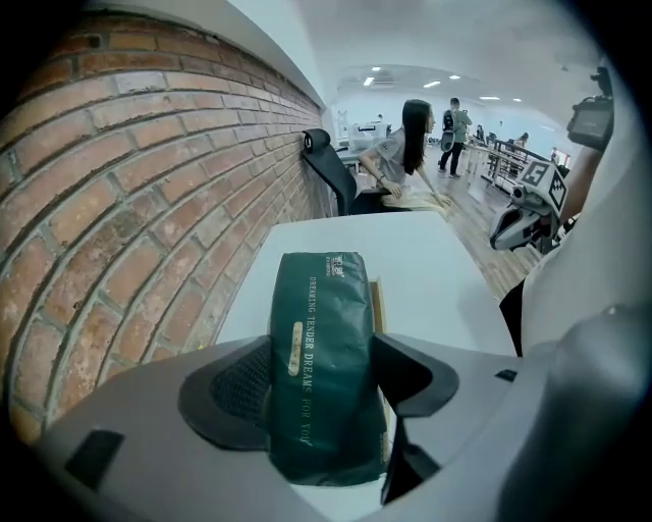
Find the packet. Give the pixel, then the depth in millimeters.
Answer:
(324, 348), 83 millimeters

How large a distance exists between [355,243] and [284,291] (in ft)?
1.109

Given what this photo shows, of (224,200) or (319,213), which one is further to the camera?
(319,213)

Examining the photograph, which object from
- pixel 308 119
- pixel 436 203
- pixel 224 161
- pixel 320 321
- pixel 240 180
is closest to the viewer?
pixel 320 321

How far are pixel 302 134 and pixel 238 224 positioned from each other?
110.0 cm

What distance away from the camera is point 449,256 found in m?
0.320

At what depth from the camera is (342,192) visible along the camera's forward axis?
43.18 inches

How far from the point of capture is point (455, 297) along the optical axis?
24.9 centimetres

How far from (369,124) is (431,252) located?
65.55 inches

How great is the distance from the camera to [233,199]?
0.362 metres

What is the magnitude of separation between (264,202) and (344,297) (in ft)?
1.733

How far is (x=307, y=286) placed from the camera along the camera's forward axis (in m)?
0.103

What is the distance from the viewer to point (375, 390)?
74 mm

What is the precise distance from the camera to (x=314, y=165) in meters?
0.942

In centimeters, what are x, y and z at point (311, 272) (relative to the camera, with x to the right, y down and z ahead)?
(-0.9, 0.8, 10.8)

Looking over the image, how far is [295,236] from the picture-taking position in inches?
19.29

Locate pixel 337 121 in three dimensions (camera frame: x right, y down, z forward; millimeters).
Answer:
(241, -2565, 2226)

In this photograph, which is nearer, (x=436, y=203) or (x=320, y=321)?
(x=320, y=321)
